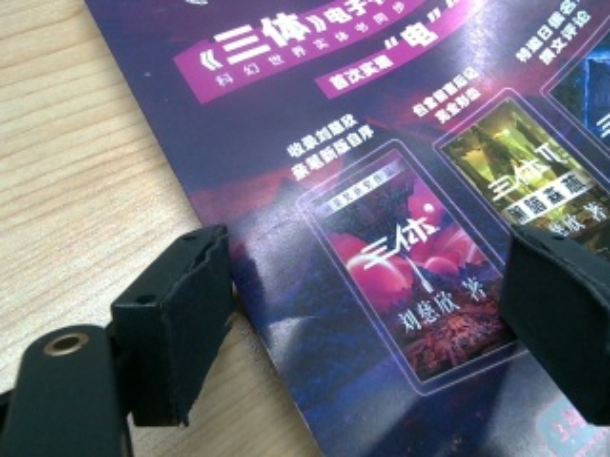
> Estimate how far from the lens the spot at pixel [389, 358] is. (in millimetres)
87
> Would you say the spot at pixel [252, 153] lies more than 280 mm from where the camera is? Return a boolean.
false
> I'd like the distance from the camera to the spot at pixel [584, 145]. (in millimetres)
127
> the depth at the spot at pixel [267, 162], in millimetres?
114
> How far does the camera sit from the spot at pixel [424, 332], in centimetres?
9.0
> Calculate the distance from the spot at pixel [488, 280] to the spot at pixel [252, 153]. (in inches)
2.7
